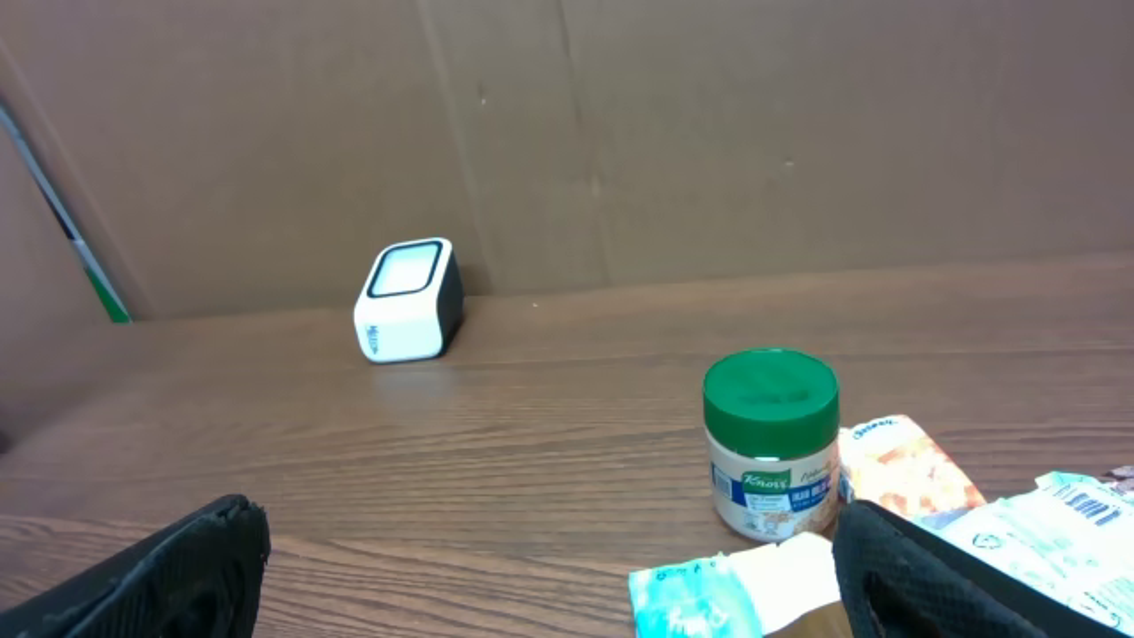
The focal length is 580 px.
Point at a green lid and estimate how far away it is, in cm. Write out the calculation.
Location: (769, 387)
Edge pixels: (704, 404), (837, 404)
Apparent span = 837 − 704 = 133 px
Real span ≈ 6.1 cm
Distance = focal length × real span / apparent span = 580 × 6.1 / 133 = 26.6 cm
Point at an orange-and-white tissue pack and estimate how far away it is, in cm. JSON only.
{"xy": [904, 475], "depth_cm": 29.3}
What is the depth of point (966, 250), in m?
0.527
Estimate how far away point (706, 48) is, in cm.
51.0
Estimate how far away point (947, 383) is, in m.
0.384
